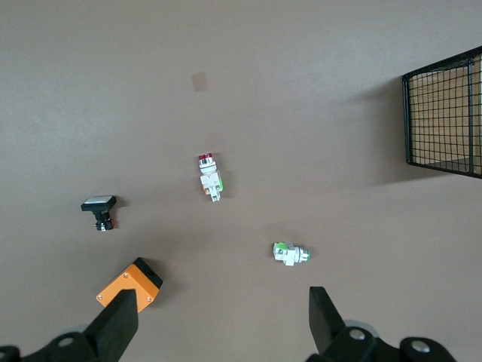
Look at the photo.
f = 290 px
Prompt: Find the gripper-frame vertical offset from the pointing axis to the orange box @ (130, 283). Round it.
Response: Down: 5 inches

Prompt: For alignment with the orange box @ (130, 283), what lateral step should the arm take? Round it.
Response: Left: 7 inches

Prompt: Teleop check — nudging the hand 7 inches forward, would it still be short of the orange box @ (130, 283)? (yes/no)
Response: Yes

